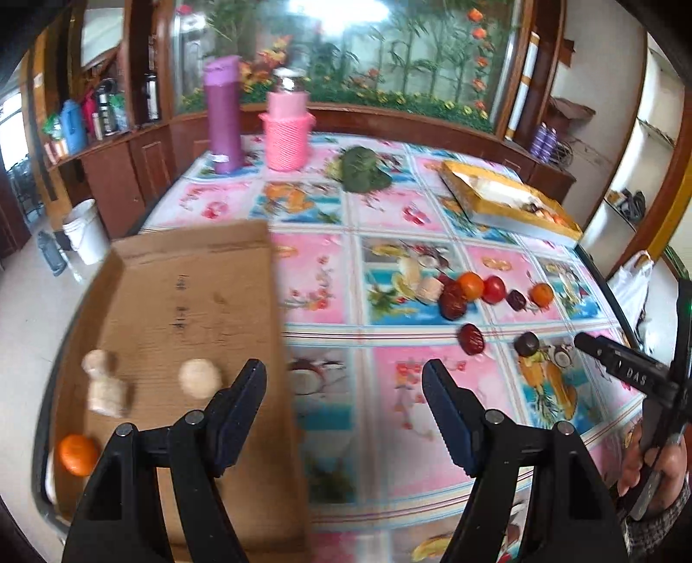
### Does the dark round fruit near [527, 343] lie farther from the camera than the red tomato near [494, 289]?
no

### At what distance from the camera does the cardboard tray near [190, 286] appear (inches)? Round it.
It's roughly 9 inches from the lens.

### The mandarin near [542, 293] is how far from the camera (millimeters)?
Estimated at 266 millimeters.

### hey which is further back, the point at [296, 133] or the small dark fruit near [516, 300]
The more distant is the point at [296, 133].

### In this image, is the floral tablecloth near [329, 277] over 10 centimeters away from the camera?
yes

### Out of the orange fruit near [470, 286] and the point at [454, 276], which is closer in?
That's the orange fruit near [470, 286].

